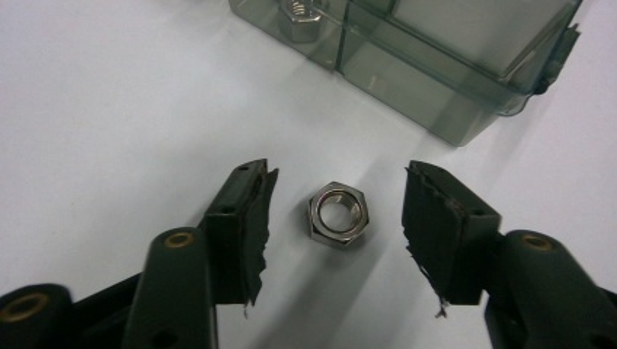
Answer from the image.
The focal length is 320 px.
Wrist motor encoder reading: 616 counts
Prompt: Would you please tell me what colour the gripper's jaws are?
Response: The gripper's jaws are black.

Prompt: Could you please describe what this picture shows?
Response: A metal hex nut sits on a white surface between two black gripper jaws, with a see-through plastic container holding another nut behind it.

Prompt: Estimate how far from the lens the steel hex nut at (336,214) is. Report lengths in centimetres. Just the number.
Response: 12.1

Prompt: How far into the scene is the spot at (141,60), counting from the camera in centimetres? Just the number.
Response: 14.3

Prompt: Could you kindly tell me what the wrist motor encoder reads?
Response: The wrist motor encoder reads 616 counts.

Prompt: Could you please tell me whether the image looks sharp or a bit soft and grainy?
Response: A bit soft and grainy.

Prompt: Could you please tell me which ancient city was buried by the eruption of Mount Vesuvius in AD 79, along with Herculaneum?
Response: Pompeii was buried by that eruption along with Herculaneum.

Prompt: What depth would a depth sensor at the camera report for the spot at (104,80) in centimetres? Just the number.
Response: 13.9

